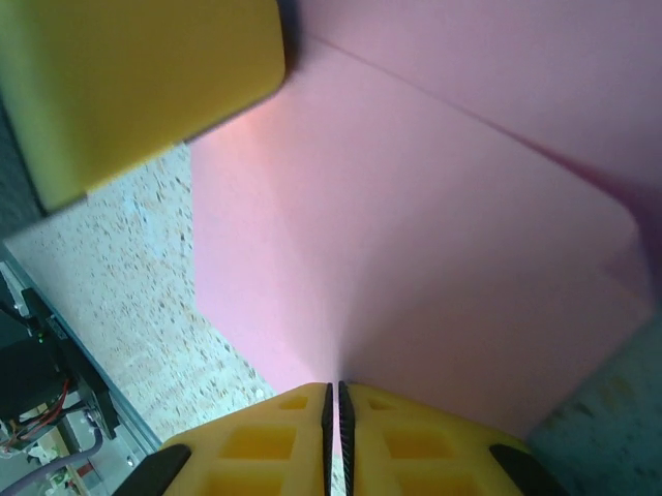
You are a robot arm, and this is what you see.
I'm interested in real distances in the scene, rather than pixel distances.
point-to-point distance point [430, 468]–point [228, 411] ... 11 centimetres.
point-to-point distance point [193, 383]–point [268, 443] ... 11 centimetres.
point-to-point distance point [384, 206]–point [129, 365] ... 23 centimetres.
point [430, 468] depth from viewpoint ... 6 centimetres.
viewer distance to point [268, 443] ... 7 centimetres.
